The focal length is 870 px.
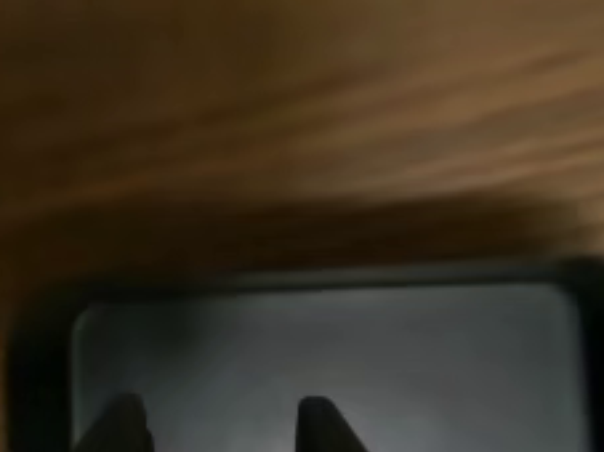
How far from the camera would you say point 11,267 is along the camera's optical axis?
0.936ft

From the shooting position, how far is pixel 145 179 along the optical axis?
0.953 feet

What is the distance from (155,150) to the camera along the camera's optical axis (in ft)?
0.96

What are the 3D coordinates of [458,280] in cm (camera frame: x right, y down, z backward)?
(5.1, 1.7, -29.7)

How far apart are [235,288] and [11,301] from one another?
0.246 feet

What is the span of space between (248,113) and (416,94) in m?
0.06

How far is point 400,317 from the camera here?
0.29m

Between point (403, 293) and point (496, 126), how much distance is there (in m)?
0.07

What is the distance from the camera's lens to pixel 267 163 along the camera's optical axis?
0.964 ft

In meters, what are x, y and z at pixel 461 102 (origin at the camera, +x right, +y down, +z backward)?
(0.054, -0.043, -0.302)

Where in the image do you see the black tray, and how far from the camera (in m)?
(453,368), 0.295 m

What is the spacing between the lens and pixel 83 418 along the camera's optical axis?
0.28 meters

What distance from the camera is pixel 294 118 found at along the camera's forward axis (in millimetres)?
296

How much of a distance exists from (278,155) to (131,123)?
2.03 inches

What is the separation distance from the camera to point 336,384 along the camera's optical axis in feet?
0.96
